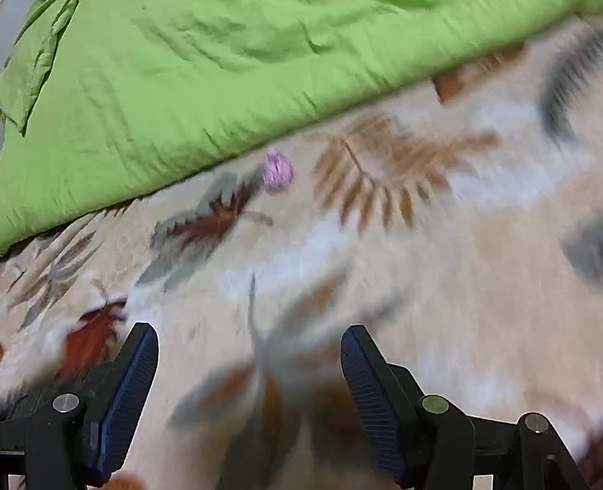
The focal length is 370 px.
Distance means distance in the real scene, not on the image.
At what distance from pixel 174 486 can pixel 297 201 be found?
0.235 meters

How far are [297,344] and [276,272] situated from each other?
62 millimetres

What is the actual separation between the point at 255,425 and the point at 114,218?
0.368 m

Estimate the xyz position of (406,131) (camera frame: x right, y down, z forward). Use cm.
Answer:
(9.4, -9.7, 30.1)

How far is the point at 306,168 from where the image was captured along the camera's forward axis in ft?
1.083

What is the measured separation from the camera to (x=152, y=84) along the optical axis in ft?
1.331

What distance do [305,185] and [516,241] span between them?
181mm

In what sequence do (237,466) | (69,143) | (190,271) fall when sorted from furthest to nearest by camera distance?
(69,143) → (190,271) → (237,466)

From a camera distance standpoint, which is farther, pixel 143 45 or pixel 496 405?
pixel 143 45

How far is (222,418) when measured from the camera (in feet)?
0.671

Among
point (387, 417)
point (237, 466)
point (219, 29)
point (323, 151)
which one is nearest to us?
point (387, 417)

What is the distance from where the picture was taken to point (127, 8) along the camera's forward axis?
1.337 ft

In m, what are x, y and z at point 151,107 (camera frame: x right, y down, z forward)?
(-0.179, -0.168, 0.400)

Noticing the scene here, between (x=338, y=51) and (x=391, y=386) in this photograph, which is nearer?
(x=391, y=386)

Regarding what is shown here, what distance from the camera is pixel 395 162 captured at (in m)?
0.283

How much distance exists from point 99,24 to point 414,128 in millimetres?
465

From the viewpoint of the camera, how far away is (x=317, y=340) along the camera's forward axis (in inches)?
8.50

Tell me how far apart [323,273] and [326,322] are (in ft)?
0.122

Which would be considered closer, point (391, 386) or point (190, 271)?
point (391, 386)

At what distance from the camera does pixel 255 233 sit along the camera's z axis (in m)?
0.303

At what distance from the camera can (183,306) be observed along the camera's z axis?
282 mm

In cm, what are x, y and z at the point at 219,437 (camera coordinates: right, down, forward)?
(-4.6, 11.6, 19.6)

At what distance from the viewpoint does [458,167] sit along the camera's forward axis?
0.242 meters
